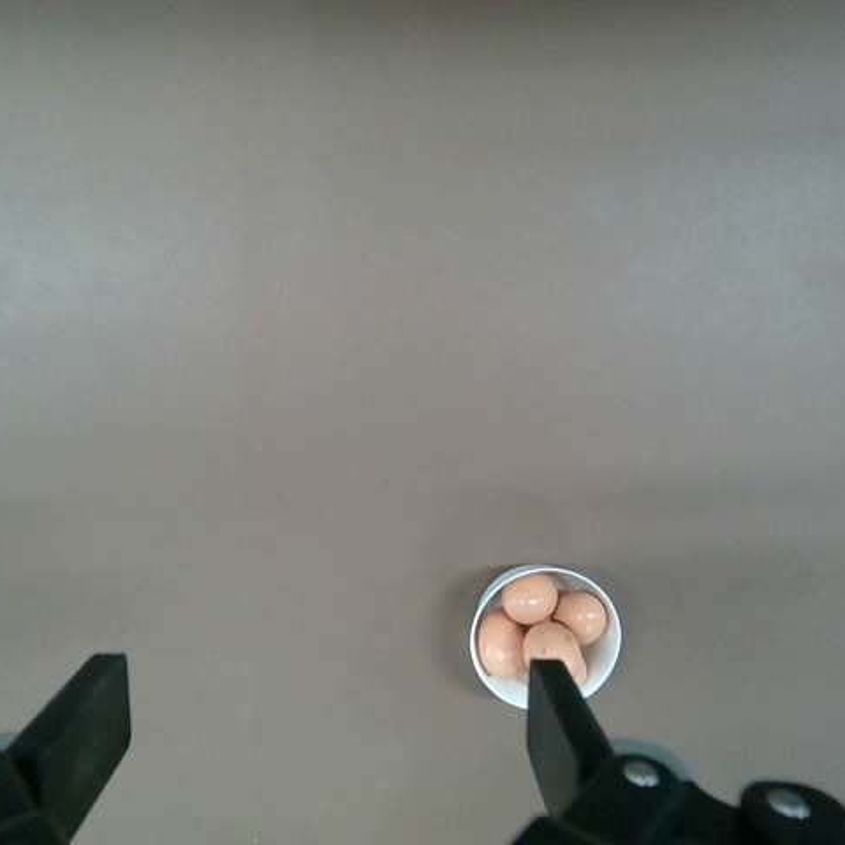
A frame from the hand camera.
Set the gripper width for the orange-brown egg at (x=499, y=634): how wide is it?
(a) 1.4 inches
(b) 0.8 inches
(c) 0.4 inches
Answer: (a) 1.4 inches
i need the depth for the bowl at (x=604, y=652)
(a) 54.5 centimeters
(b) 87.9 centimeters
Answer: (a) 54.5 centimeters
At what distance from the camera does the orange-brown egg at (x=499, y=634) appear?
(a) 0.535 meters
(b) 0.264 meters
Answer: (a) 0.535 meters
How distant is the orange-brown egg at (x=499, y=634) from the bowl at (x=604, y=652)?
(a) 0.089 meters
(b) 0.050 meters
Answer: (a) 0.089 meters
